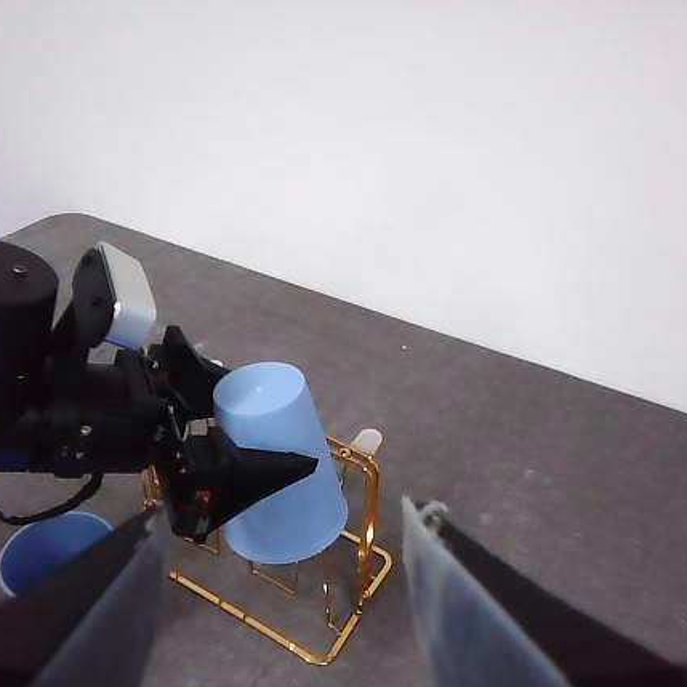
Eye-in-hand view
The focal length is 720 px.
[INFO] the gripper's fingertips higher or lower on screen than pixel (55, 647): Higher.
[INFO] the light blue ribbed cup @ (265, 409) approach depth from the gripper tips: 10 inches.
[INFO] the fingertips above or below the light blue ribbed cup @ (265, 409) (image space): Below.
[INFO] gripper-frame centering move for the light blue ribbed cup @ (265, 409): 1 inch left, then 3 inches down.
